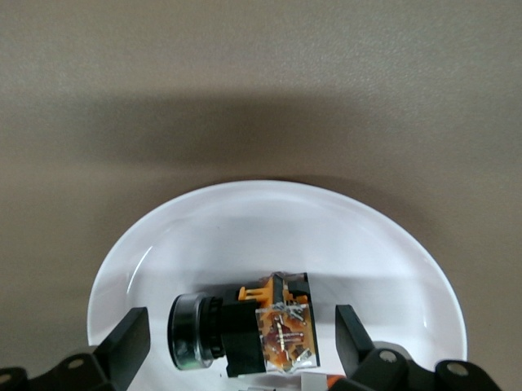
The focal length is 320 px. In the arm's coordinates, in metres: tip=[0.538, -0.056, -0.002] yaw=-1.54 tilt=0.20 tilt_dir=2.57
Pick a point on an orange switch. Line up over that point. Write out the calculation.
Orange switch: at (244, 331)
Where the gripper would land: (242, 311)
Error right in the picture: about 0.006 m
Error up in the picture: about 0.010 m, ignoring height (the point only appears below the landing spot because of the viewpoint)
Picture right, in the arm's axes = (cos(yaw), sin(yaw)) = (cos(-1.54), sin(-1.54)) = (0.031, -1.000)
Picture up, in the arm's axes = (-sin(yaw), cos(yaw)) = (1.000, 0.031)
Move = error right * picture right + error up * picture up = 0.006 * (0.031, -1.000) + 0.010 * (1.000, 0.031) = (0.010, -0.006) m
Goal = tip + move = (0.538, -0.056) + (0.010, -0.006) = (0.548, -0.062) m
Length of the move = sqrt(0.010^2 + (-0.006)^2) = 0.012 m
Lined up to begin with (within 0.02 m)? 0.012 < 0.02, so yes
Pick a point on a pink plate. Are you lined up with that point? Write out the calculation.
Pink plate: at (277, 199)
Where the gripper would land: (242, 311)
Error right in the picture: about 0.019 m
Error up in the picture: about 0.062 m
Picture right, in the arm's axes = (cos(yaw), sin(yaw)) = (cos(-1.54), sin(-1.54)) = (0.031, -1.000)
Picture up, in the arm's axes = (-sin(yaw), cos(yaw)) = (1.000, 0.031)
Move = error right * picture right + error up * picture up = 0.019 * (0.031, -1.000) + 0.062 * (1.000, 0.031) = (0.063, -0.017) m
Goal = tip + move = (0.538, -0.056) + (0.063, -0.017) = (0.601, -0.073) m
Length of the move = sqrt(0.063^2 + (-0.017)^2) = 0.065 m
Lined up (within 0.02 m)? 0.065 >= 0.02, so no
